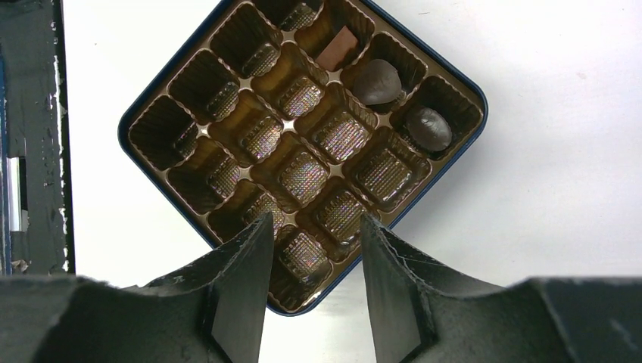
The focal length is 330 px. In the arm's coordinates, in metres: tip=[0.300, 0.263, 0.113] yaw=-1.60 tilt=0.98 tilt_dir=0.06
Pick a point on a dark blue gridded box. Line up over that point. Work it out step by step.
Dark blue gridded box: pixel (303, 170)
Going straight down, the gripper lands at: (335, 216)
Error right in the picture: about -0.025 m
Error up in the picture: about 0.034 m
Picture right, in the arm's axes = (cos(yaw), sin(yaw)) = (cos(-1.60), sin(-1.60)) = (-0.029, -1.000)
Picture up, in the arm's axes = (-sin(yaw), cos(yaw)) = (1.000, -0.029)
Move = error right * picture right + error up * picture up = -0.025 * (-0.029, -1.000) + 0.034 * (1.000, -0.029) = (0.035, 0.024) m
Target = tip + move = (0.300, 0.263) + (0.035, 0.024) = (0.335, 0.287) m
Length of the move = sqrt(0.035^2 + 0.024^2) = 0.042 m
Lined up to begin with (within 0.02 m)? 0.042 >= 0.02, so no
